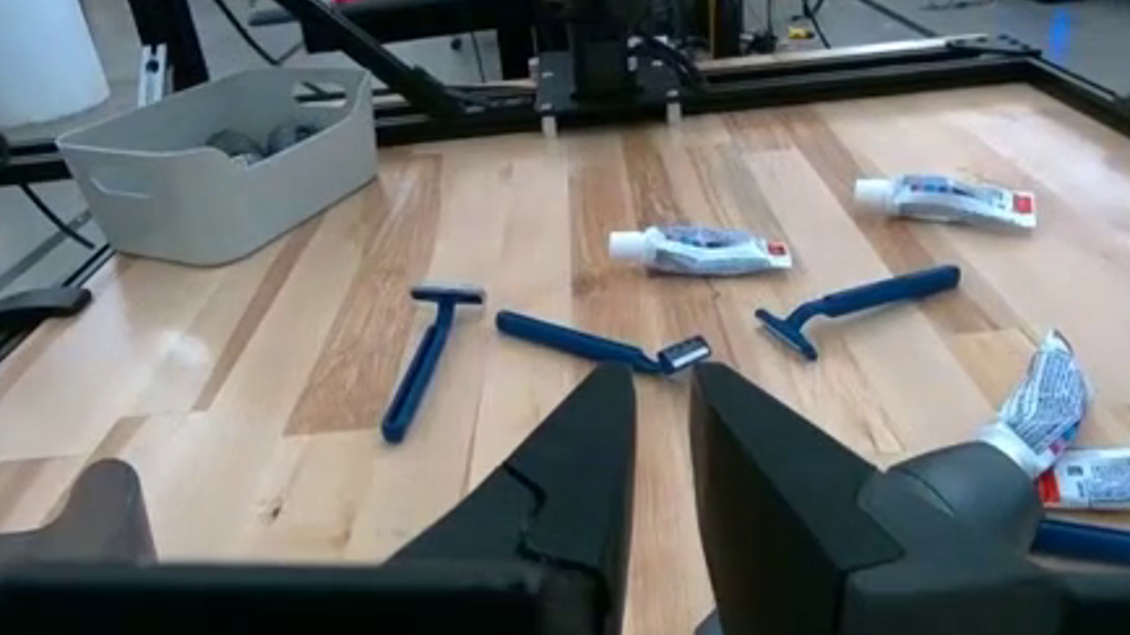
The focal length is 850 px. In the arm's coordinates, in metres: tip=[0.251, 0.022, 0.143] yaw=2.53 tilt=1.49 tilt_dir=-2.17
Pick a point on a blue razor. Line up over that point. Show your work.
Blue razor: pixel (930, 282)
Spot straight below the gripper: below the image
Gap right in the image ≈ 0.155 m
Gap up in the image ≈ 0.296 m
Image right, in the arm's axes = (cos(yaw), sin(yaw)) = (cos(2.53), sin(2.53)) = (-0.819, 0.574)
Image up, in the arm's axes = (-sin(yaw), cos(yaw)) = (-0.574, -0.819)
Move = gap right × image right + gap up × image up = 0.155 × (-0.819, 0.574) + 0.296 × (-0.574, -0.819) = (-0.297, -0.153) m
Goal = tip + move = (0.251, 0.022) + (-0.297, -0.153) = (-0.046, -0.131) m
Distance to move = √((-0.297)² + (-0.153)²) = 0.334 m
Lined up before the move (within 0.02 m)? 0.334 ≥ 0.02, so no
